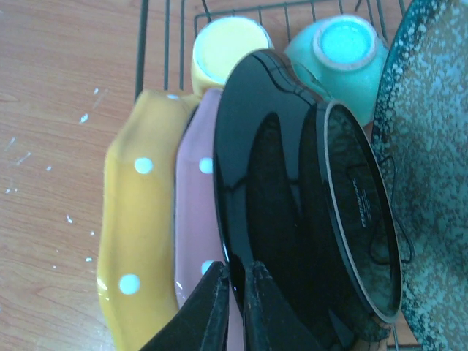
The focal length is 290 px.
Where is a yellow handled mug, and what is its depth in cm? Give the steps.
Location: (223, 47)
Edges: (190, 73), (257, 22)
Size in pixels = sqrt((257 - 190)^2 + (73 - 22)^2) = 84 px
True size ≈ 6.2 cm
Depth = focal length * true size / size in pixels = 290 * 6.2 / 84 = 21.4 cm
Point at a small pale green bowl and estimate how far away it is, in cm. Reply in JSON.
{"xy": [344, 47], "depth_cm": 24.7}
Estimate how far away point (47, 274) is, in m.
0.300
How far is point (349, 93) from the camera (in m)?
0.251
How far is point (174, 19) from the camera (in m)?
0.369
